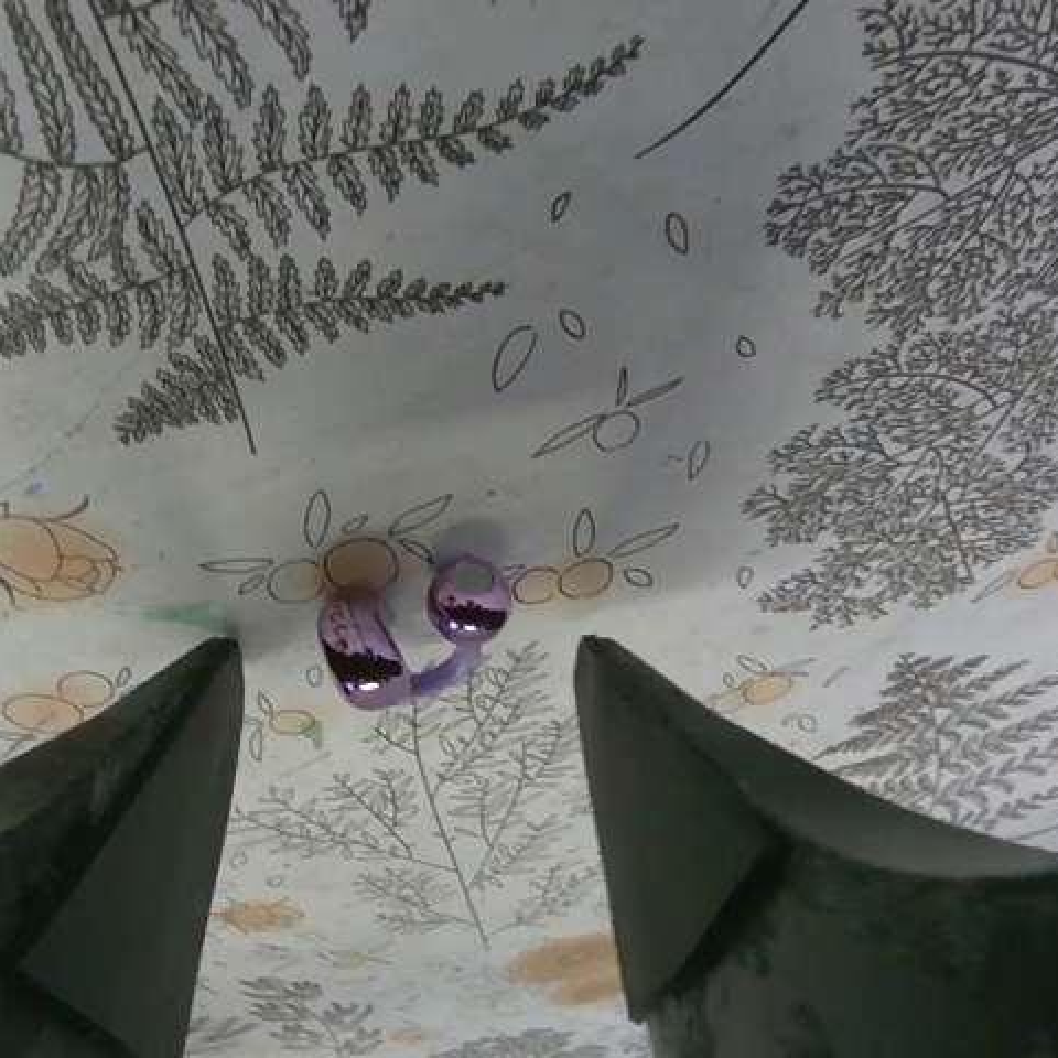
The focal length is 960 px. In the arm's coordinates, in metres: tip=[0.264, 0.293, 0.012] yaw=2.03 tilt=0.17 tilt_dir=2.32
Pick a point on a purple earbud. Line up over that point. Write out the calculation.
Purple earbud: pixel (470, 600)
Going straight down, the gripper lands at: (407, 656)
Error right in the image ≈ 0.010 m
Error up in the image ≈ 0.009 m
Image right, in the arm's axes = (cos(yaw), sin(yaw)) = (cos(2.03), sin(2.03)) = (-0.443, 0.896)
Image up, in the arm's axes = (-sin(yaw), cos(yaw)) = (-0.896, -0.443)
Move = error right × image right + error up × image up = 0.010 × (-0.443, 0.896) + 0.009 × (-0.896, -0.443) = (-0.012, 0.005) m
Goal = tip + move = (0.264, 0.293) + (-0.012, 0.005) = (0.252, 0.298) m
Length of the move = √((-0.012)² + 0.005²) = 0.013 m
Lined up before moving (within 0.02 m)? 0.013 < 0.02, so yes
